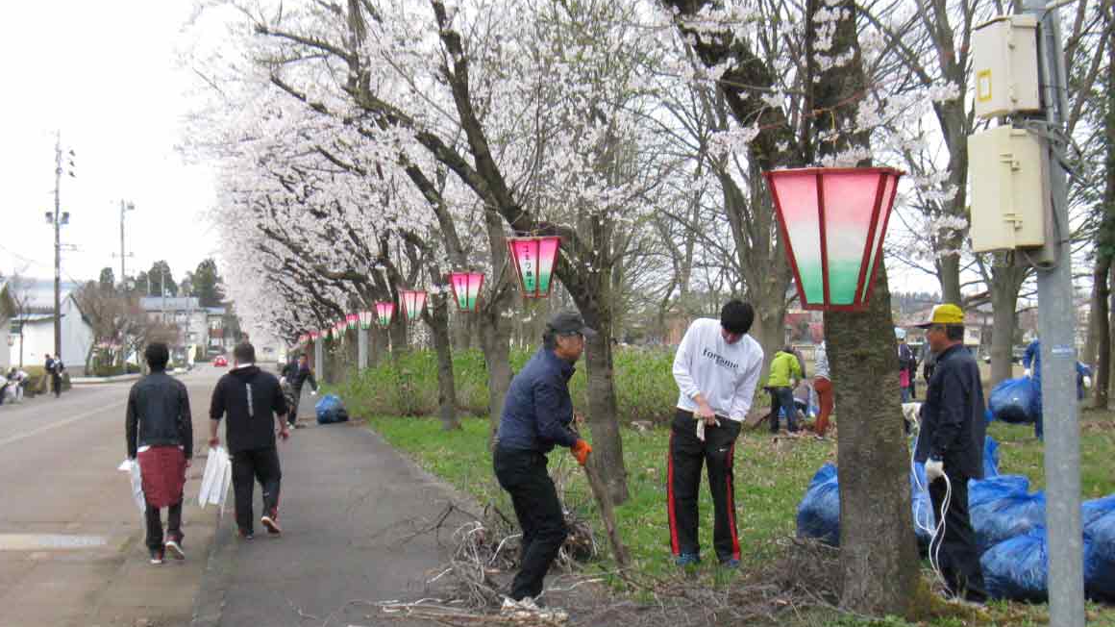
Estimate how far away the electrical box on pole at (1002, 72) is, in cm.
392.0
